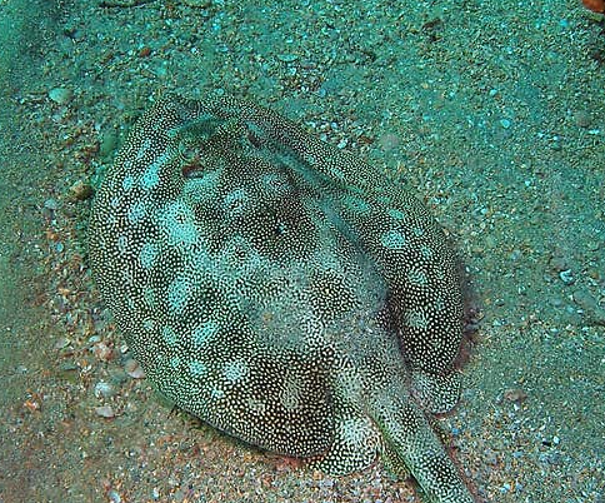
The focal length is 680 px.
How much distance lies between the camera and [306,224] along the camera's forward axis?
4.07 meters

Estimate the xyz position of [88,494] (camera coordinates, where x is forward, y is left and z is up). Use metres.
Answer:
(3.68, 1.18, -1.34)

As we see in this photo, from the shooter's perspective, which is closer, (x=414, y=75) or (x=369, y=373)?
(x=369, y=373)

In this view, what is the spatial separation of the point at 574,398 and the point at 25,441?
10.6 feet

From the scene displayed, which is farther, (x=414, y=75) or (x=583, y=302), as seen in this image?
(x=414, y=75)

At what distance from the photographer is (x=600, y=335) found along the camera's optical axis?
14.3ft

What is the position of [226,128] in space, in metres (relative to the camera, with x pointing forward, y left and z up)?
(4.50, 0.49, 0.79)

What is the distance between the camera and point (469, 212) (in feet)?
16.2

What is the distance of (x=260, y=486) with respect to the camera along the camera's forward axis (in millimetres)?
3741

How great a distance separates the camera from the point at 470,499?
3.49 metres

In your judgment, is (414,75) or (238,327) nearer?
(238,327)

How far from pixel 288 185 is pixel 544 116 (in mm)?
2448

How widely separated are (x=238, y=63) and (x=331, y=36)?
0.85 m

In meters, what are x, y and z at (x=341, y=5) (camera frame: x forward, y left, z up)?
(6.00, -0.35, 2.10)

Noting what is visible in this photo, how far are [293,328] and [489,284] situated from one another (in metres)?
1.58

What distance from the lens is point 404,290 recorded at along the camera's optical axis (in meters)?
4.25

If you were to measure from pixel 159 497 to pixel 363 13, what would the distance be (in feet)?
14.1

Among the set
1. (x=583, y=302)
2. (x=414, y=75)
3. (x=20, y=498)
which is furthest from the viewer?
(x=414, y=75)

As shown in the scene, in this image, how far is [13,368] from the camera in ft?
13.1

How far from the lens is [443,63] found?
569cm

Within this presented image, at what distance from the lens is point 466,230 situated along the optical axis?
4.84 m

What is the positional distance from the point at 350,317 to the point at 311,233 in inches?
22.2

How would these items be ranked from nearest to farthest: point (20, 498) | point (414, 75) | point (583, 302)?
1. point (20, 498)
2. point (583, 302)
3. point (414, 75)
